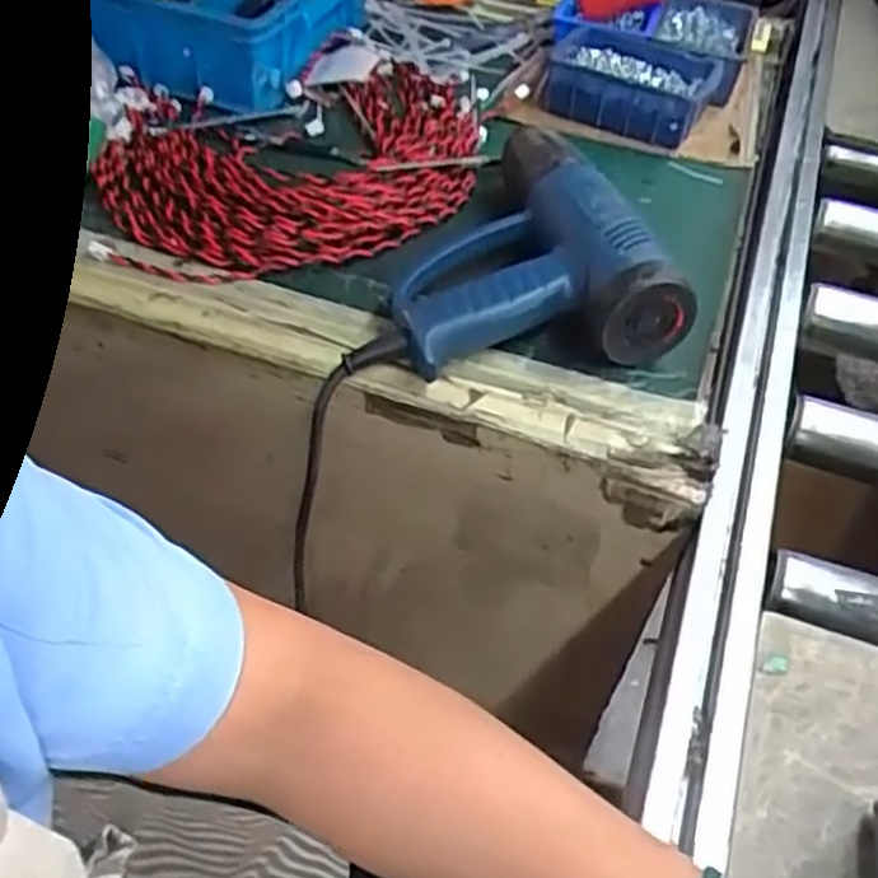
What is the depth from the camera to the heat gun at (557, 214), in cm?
63.5
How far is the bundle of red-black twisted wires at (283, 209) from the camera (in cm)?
75.0
